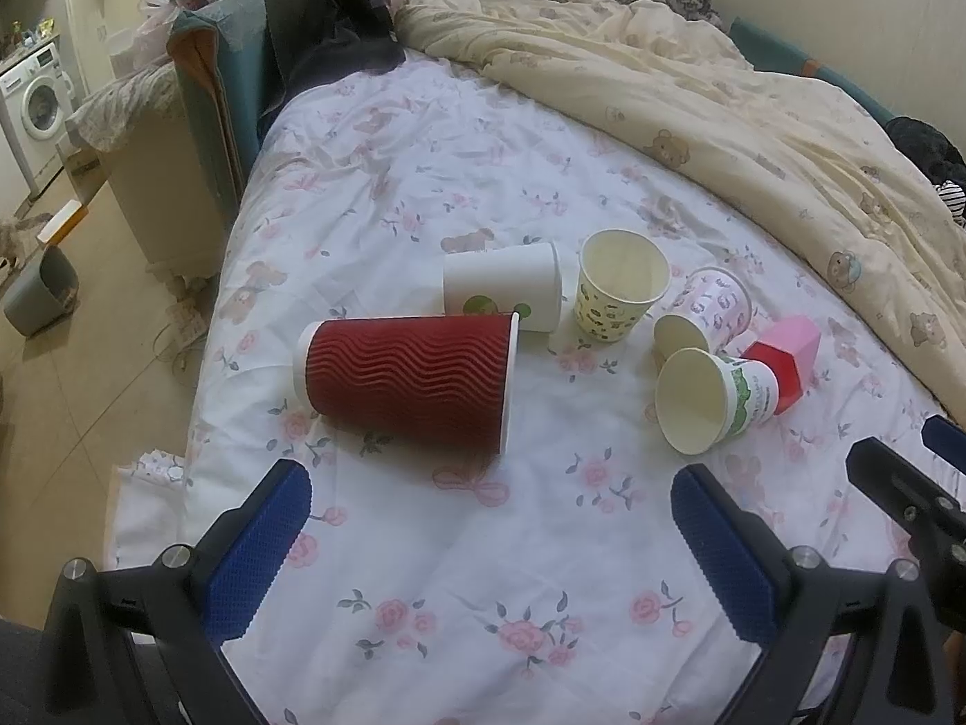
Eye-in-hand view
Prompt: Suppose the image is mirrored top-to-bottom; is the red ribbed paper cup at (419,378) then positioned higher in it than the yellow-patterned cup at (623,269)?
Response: yes

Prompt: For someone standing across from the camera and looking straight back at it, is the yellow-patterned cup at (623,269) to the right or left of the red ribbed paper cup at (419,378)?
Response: left

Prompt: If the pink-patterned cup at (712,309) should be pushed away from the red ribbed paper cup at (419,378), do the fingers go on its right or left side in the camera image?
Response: left

